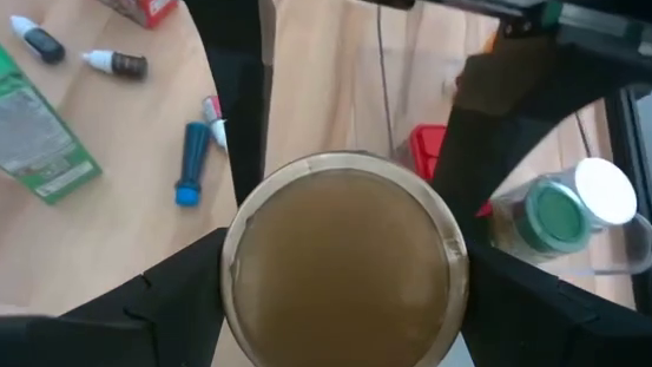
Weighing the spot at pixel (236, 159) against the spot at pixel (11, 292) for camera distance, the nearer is the spot at pixel (236, 159).
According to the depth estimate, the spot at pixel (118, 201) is 27.4 cm from the camera.
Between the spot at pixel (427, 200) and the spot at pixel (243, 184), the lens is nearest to the spot at pixel (427, 200).
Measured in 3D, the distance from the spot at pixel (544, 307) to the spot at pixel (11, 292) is 29.9 cm.
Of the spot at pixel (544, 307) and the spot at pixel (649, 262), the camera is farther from the spot at pixel (649, 262).
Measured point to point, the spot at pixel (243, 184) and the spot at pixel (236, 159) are 0.8 cm apart.
